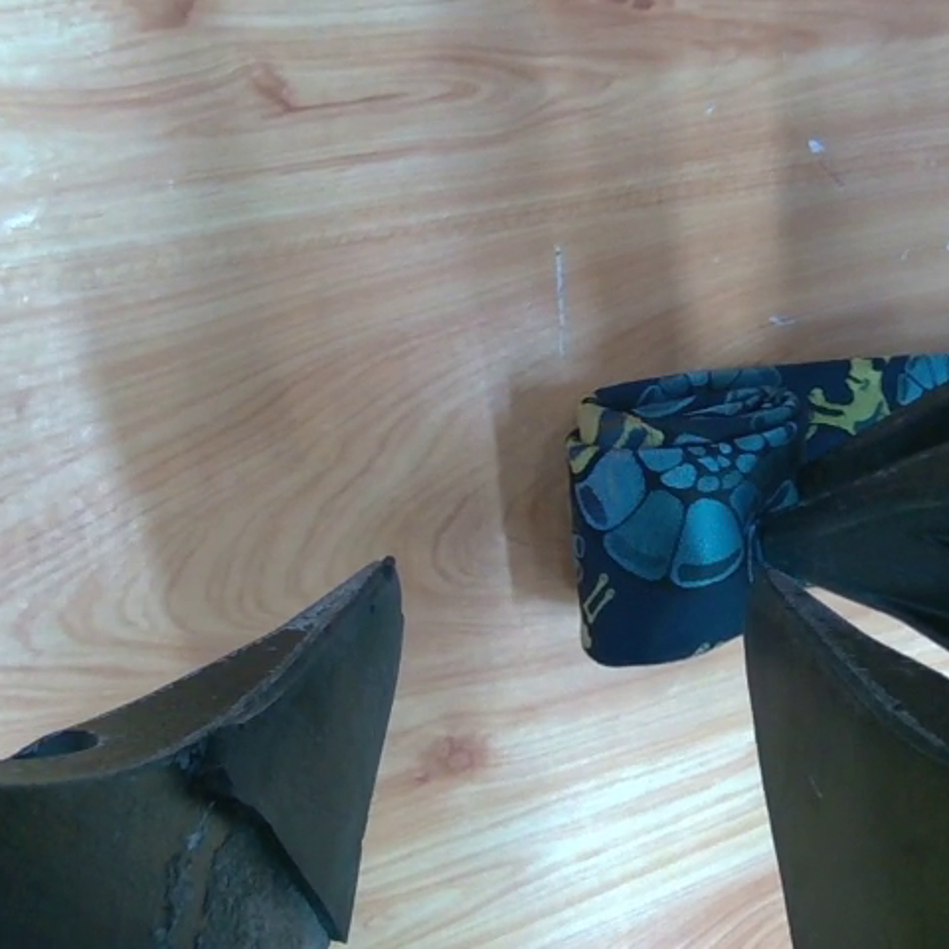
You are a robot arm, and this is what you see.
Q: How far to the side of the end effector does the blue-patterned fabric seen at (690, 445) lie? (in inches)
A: 0.9 in to the right
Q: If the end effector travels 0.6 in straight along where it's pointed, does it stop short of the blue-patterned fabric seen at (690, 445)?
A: yes
